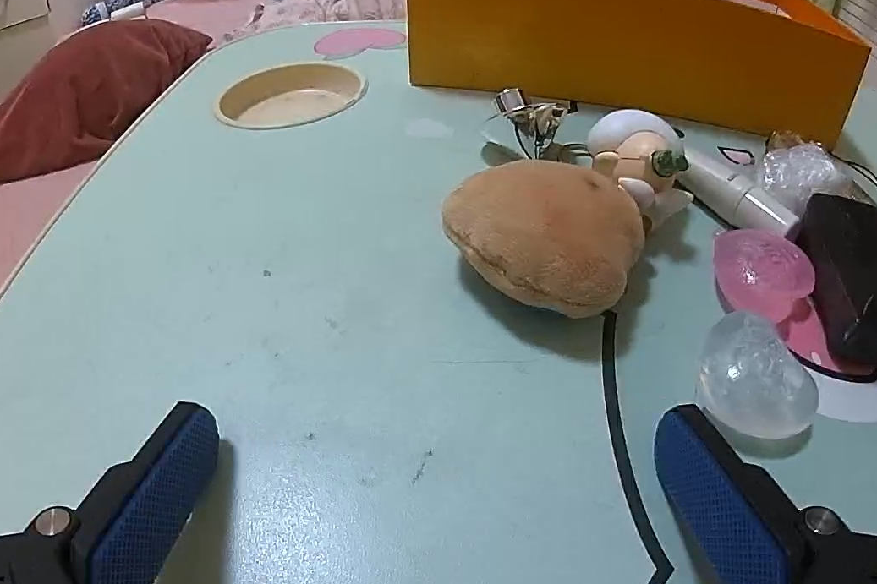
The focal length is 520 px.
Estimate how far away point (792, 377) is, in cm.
11.2
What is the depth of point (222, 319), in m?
0.143
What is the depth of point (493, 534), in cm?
9.9
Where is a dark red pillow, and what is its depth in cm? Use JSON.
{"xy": [90, 87], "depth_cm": 65.5}
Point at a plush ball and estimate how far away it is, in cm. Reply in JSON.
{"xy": [550, 232], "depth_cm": 12.5}
